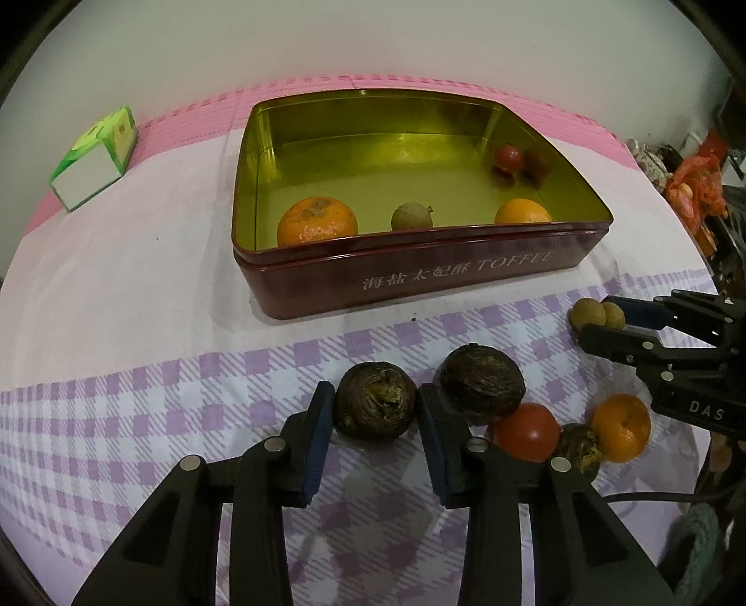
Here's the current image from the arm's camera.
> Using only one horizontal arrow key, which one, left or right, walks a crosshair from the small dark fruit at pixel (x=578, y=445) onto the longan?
left
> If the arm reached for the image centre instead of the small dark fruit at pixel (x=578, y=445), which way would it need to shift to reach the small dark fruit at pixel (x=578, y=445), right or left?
right
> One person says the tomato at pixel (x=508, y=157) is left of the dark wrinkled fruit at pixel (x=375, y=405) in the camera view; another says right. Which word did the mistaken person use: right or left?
left
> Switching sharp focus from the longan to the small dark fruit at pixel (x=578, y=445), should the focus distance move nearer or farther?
nearer
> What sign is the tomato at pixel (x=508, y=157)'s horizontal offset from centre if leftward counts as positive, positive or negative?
negative
